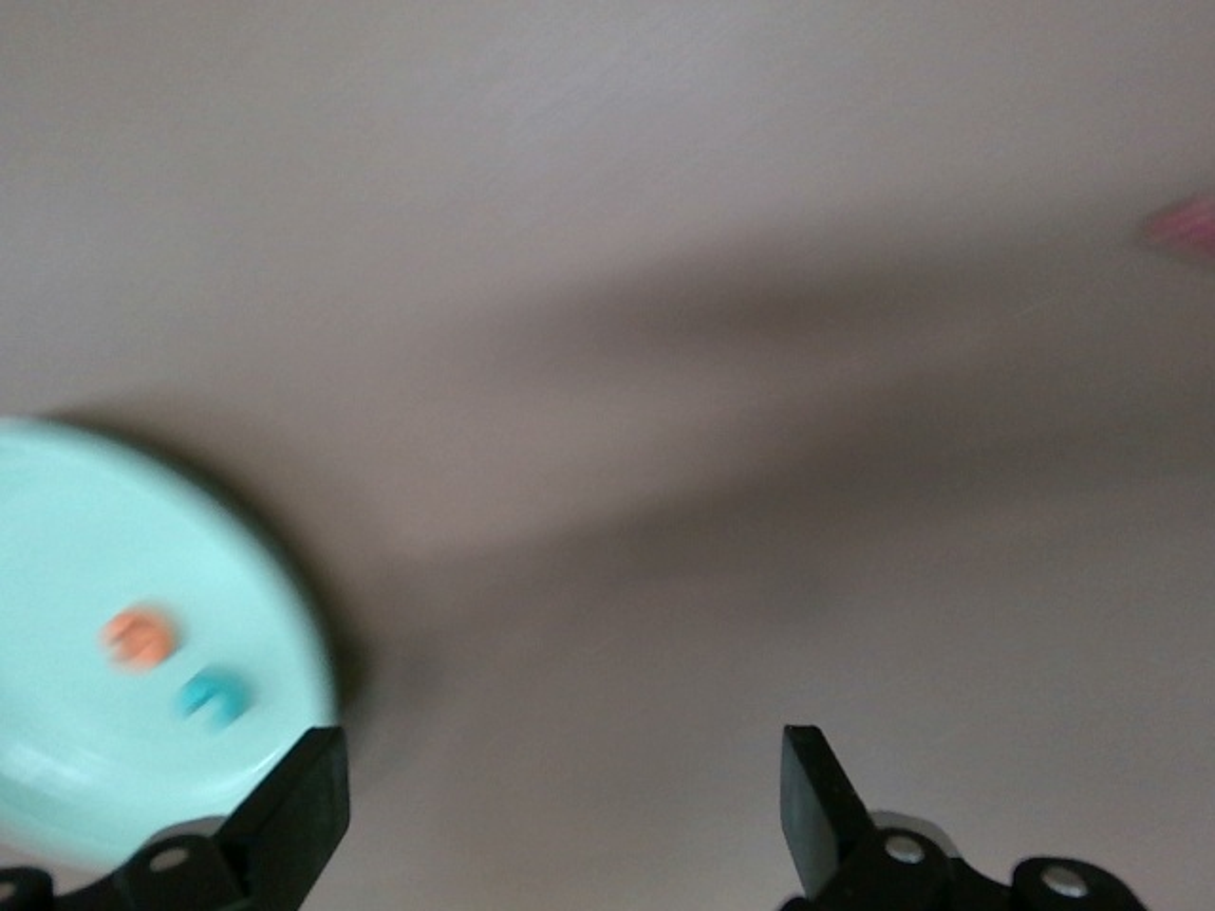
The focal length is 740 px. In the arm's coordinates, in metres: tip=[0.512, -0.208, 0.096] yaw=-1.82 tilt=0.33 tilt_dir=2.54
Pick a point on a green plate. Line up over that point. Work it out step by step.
Green plate: at (107, 532)
Where the gripper would land: (616, 531)
Error right in the picture ≈ -0.191 m
Error up in the picture ≈ -0.003 m
Picture right, in the arm's axes = (cos(yaw), sin(yaw)) = (cos(-1.82), sin(-1.82)) = (-0.247, -0.969)
Picture up, in the arm's axes = (-sin(yaw), cos(yaw)) = (0.969, -0.247)
Move = error right × picture right + error up × picture up = -0.191 × (-0.247, -0.969) + (-0.003) × (0.969, -0.247) = (0.044, 0.186) m
Goal = tip + move = (0.512, -0.208) + (0.044, 0.186) = (0.556, -0.022) m
Distance to move = √(0.044² + 0.186²) = 0.191 m
Already lined up (within 0.02 m)? 0.191 ≥ 0.02, so no
